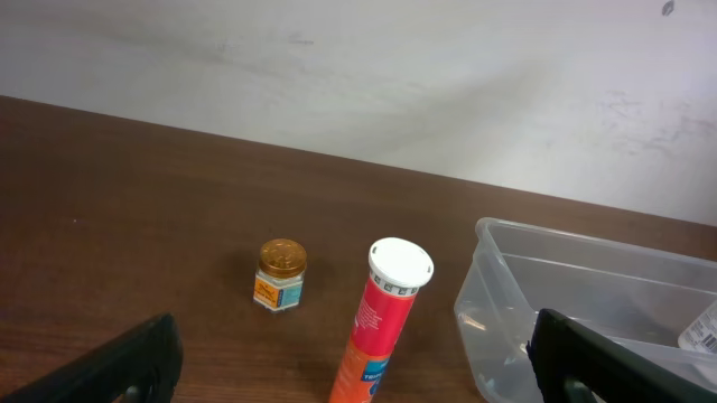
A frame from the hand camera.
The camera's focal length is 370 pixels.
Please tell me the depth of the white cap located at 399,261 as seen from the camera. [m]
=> Roughly 0.182 m.
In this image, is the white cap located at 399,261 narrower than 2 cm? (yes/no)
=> no
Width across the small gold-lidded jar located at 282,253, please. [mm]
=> My estimate is 39 mm.
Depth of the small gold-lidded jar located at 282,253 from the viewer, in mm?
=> Its depth is about 300 mm.
